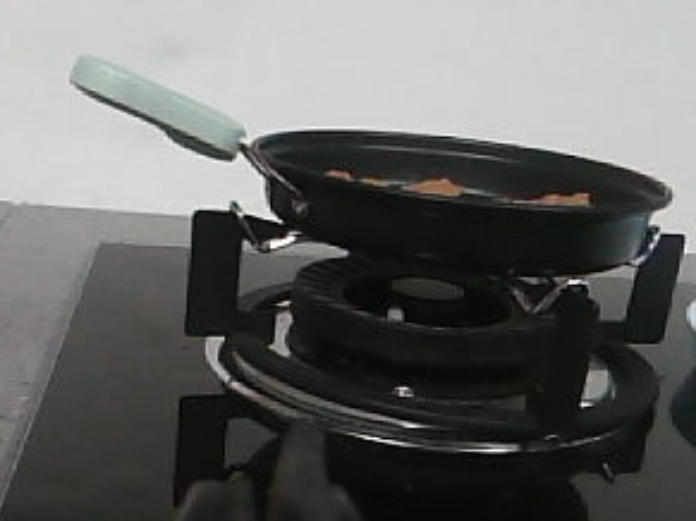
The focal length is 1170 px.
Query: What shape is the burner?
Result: round, like a ring
Query: Which is more close to camera, point (288, 72) or the pale handle near (159, 103)?
Result: The pale handle near (159, 103), I think.
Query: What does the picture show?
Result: A black frying pan with a pale green handle and some brownish-orange pieces in it sits on a gas burner of a black stove, against a plain white wall.
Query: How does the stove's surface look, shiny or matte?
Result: shiny and reflective
